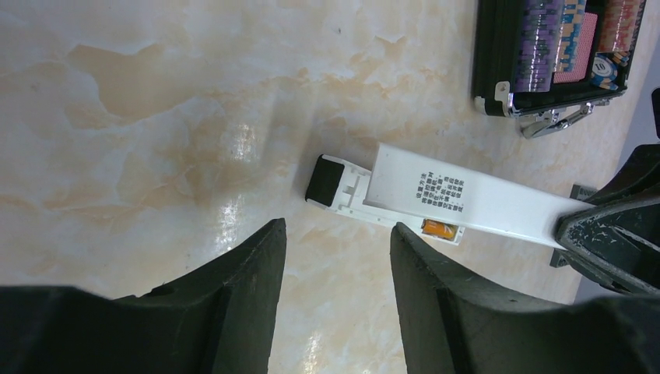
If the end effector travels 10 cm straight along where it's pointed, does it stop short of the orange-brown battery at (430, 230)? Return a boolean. False
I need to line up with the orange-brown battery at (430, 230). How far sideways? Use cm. right by 6.9
